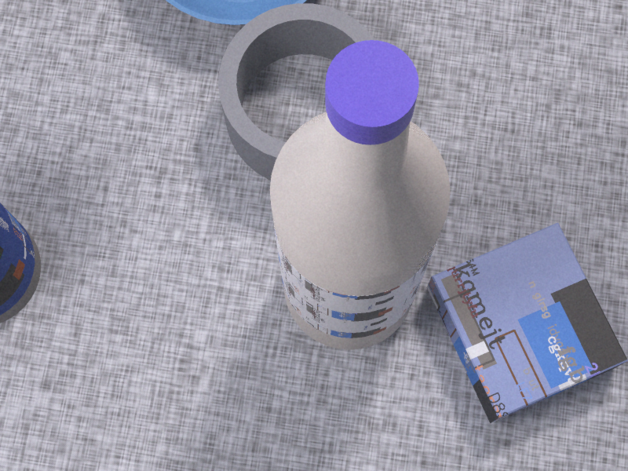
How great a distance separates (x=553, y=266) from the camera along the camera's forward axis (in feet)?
2.026

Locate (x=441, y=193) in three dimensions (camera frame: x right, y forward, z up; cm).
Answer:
(5.2, 45.6, 1.7)

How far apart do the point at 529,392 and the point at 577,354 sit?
0.112 ft

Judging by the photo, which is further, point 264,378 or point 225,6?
point 225,6

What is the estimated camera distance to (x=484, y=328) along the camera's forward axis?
23.96 inches

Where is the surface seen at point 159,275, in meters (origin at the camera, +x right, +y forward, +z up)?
(-0.090, 0.649, -0.024)

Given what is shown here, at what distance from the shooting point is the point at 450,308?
61.2 centimetres

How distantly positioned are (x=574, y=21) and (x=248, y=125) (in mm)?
221

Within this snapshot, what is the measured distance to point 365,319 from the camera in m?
0.547

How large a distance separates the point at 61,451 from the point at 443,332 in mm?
227

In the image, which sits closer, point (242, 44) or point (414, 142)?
point (414, 142)

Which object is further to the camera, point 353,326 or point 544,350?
point 544,350

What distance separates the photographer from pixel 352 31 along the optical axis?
63.7 centimetres

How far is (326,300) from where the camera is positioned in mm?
515

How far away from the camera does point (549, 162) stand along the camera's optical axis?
0.666 m

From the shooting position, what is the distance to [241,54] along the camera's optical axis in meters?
0.633

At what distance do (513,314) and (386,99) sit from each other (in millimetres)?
284
